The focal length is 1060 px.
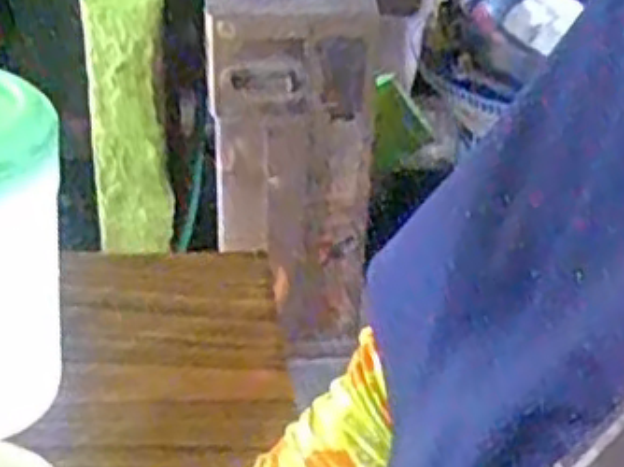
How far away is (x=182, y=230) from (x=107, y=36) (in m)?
0.437

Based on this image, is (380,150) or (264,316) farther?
(380,150)

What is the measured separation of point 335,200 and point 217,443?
844mm

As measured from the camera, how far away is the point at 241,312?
0.978m

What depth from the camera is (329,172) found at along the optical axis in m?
1.656

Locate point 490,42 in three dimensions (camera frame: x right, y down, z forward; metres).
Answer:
(0.301, -0.323, 1.789)

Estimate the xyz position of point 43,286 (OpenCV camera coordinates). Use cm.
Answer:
(-20.5, 4.1, 81.5)

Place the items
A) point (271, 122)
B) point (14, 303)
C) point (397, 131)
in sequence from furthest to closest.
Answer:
point (397, 131)
point (271, 122)
point (14, 303)

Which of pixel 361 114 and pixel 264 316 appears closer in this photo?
pixel 264 316

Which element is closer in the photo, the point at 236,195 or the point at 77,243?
the point at 236,195

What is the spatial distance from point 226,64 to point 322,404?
1066 millimetres

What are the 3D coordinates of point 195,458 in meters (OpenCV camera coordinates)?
(-0.092, 0.178, 0.842)

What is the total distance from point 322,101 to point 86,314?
0.731 m

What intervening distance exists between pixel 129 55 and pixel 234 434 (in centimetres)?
80.6

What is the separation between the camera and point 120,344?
0.924 meters

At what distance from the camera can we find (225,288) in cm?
100.0

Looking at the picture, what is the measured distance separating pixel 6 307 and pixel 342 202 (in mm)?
910

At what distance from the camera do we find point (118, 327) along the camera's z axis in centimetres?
93.9

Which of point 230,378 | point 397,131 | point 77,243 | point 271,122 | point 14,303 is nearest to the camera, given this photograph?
point 14,303

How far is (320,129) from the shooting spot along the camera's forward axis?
161.4cm

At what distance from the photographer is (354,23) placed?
1.565m

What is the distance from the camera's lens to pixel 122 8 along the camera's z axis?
1.489 m

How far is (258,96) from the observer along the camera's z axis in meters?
1.508
